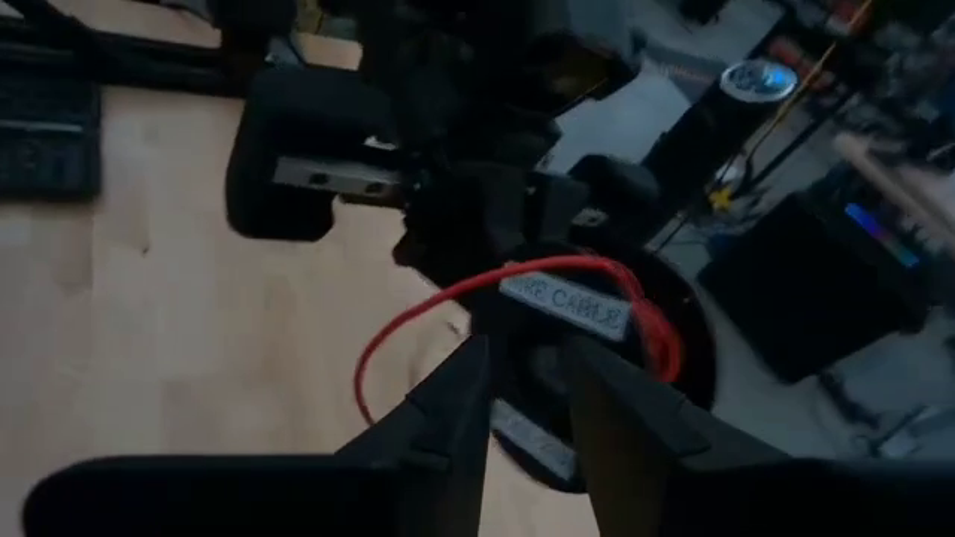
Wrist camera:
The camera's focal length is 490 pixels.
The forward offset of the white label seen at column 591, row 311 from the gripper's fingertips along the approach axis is 1.2 inches.
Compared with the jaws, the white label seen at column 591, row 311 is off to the right.
